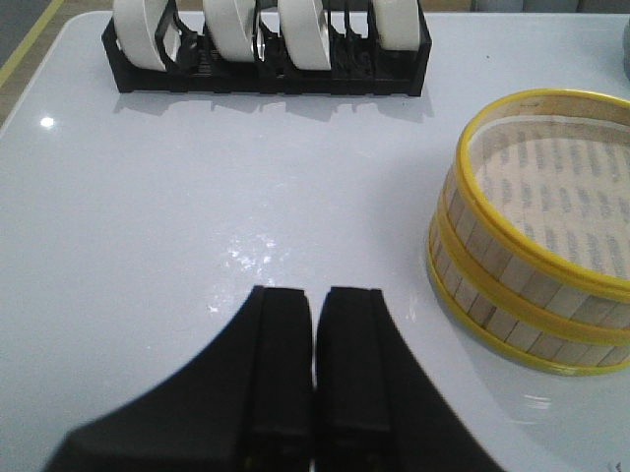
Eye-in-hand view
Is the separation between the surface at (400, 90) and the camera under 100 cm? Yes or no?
yes

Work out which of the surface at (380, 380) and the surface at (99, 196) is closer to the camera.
the surface at (380, 380)

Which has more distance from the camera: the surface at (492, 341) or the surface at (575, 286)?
the surface at (492, 341)

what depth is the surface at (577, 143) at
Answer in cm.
43.1 cm

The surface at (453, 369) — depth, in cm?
40.1 cm

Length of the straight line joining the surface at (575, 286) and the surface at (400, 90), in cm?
39.2 cm

